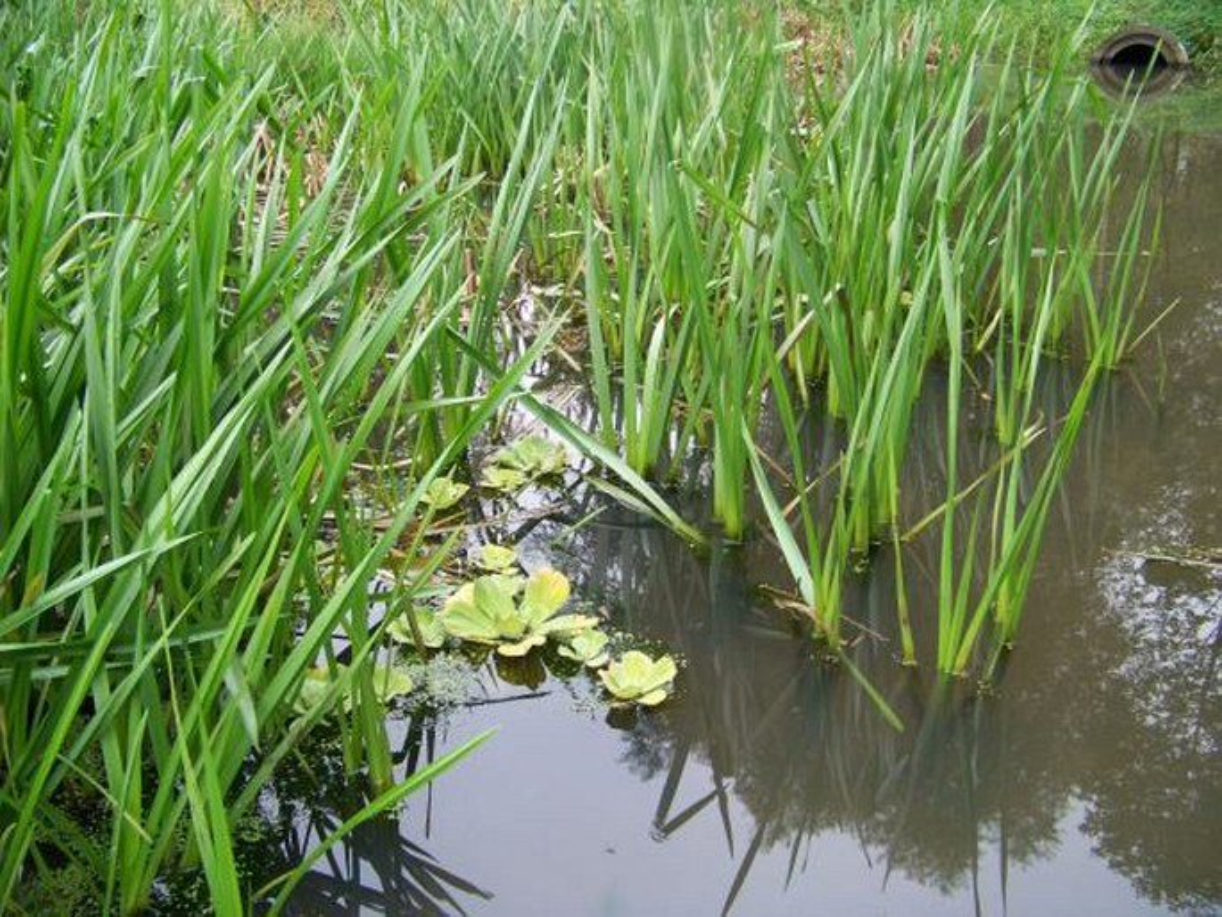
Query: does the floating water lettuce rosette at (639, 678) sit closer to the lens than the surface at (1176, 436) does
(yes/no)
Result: yes
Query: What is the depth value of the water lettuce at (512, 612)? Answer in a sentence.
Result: From the viewpoint of this photo, the water lettuce at (512, 612) is 256.1 cm away.
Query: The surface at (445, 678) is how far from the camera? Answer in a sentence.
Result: The range from the camera to the surface at (445, 678) is 250.8 cm.
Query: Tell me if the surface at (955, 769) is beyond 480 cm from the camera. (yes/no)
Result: no
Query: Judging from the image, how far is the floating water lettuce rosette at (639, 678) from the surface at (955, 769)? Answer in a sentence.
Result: A straight line from the floating water lettuce rosette at (639, 678) to the surface at (955, 769) would be 37.4 cm long.
